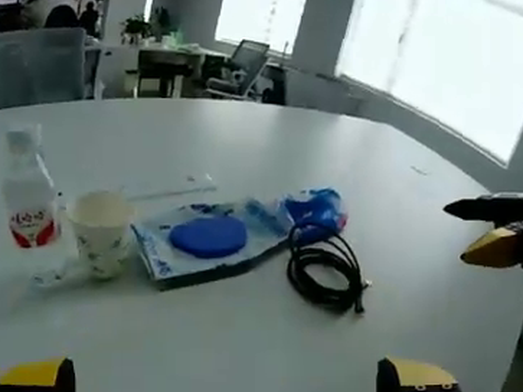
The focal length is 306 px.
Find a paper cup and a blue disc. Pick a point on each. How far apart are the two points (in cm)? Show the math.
Paper cup: at (98, 232), depth ≈ 30.0 cm
Blue disc: at (209, 239), depth ≈ 39.1 cm
Offset in the image plane ≈ 11.1 cm
Depth offset = 39.1 − 30.0 = 9.1 cm
Total distance = √(offset in the image plane² + depth offset²) = √(11.1² + 9.1²) = 14.4 cm
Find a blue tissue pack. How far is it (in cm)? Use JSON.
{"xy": [316, 208], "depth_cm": 47.5}
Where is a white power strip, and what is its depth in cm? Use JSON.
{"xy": [172, 192], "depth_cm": 48.3}
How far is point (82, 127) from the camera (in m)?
0.64
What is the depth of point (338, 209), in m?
0.48
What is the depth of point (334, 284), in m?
0.38
